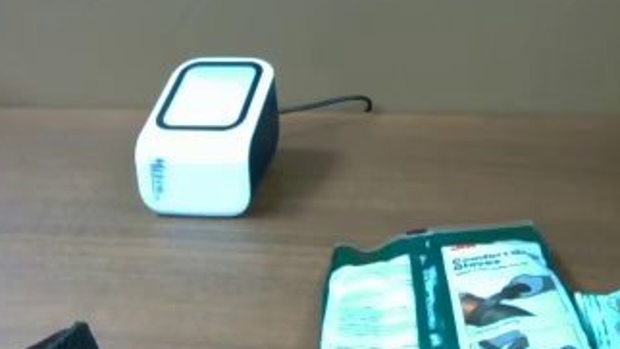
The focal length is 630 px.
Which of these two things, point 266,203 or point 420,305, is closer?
point 420,305

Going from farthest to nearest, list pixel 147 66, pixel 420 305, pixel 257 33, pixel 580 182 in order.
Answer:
pixel 147 66 > pixel 257 33 > pixel 580 182 > pixel 420 305

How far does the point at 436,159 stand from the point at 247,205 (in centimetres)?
16.8

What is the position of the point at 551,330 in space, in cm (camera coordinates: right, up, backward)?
(11.3, -7.3, -28.5)

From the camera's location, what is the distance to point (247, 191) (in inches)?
18.80

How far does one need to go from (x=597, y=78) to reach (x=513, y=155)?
0.13m

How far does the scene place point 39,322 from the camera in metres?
0.41

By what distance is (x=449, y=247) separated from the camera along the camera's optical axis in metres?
0.38

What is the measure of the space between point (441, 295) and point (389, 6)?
1.095ft

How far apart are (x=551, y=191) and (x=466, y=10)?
0.20 metres

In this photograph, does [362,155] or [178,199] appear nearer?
[178,199]

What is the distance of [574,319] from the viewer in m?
0.29

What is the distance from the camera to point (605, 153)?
512 mm

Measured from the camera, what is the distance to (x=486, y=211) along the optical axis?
460mm

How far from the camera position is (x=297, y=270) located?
0.42 meters

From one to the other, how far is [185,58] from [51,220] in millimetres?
230

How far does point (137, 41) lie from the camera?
2.208ft

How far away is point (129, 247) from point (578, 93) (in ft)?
1.38

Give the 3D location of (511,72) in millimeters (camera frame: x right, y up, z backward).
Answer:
(196, 99, -583)

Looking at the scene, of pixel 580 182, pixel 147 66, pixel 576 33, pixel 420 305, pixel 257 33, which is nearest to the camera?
pixel 420 305

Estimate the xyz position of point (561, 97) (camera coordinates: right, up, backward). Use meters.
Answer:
(0.247, 0.075, -0.583)

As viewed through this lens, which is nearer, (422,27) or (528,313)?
(528,313)

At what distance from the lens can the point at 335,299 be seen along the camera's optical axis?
0.36 meters
